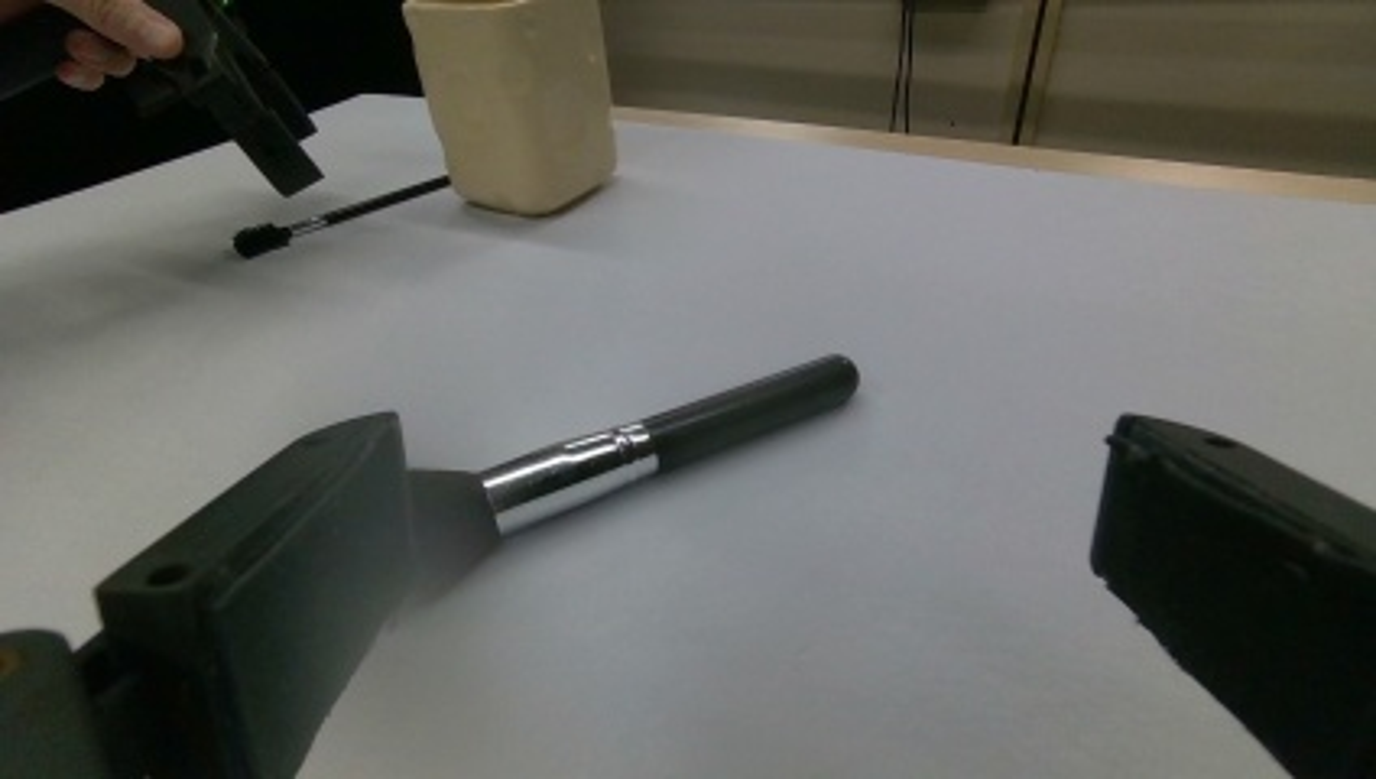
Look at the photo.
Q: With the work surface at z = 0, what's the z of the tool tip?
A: 7.9cm
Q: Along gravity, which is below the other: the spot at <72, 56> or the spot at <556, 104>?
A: the spot at <556, 104>
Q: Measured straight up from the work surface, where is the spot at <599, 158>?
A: 2.0cm
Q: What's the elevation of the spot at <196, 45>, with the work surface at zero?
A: 10.5cm
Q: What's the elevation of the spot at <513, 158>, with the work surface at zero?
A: 3.5cm
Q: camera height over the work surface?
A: 15.4cm
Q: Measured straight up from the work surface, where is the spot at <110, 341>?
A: 0.0cm
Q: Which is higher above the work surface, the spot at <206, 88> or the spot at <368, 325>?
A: the spot at <206, 88>
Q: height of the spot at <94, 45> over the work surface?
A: 10.7cm
